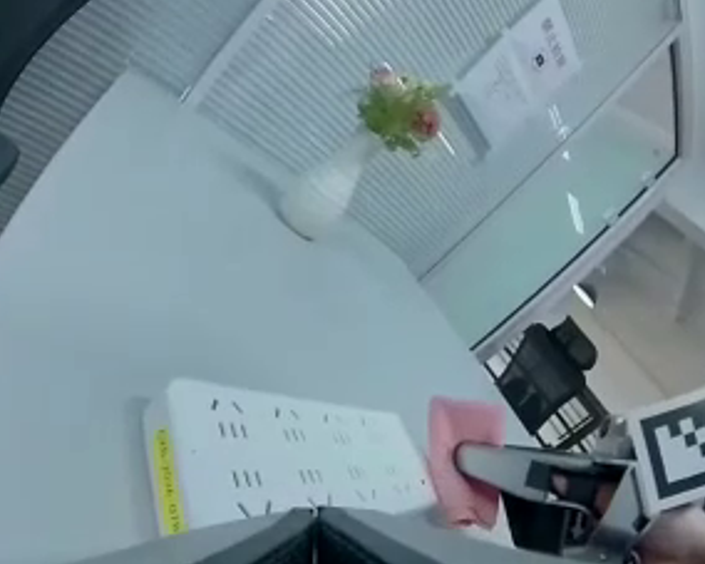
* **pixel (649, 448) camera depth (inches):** 7.2
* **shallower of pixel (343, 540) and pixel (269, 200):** pixel (343, 540)
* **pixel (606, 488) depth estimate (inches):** 7.8
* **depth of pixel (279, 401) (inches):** 8.3
